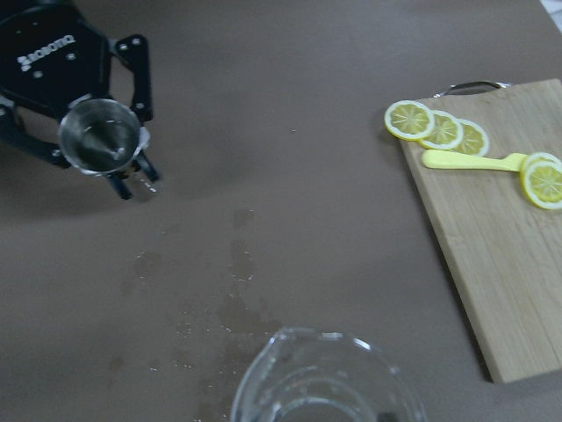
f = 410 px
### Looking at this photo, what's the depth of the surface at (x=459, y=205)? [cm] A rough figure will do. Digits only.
45

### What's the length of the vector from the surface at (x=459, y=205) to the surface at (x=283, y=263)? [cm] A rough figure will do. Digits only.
21

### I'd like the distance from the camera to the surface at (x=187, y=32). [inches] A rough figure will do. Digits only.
22

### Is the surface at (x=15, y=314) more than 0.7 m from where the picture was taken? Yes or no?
no

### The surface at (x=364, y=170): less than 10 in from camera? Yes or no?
no

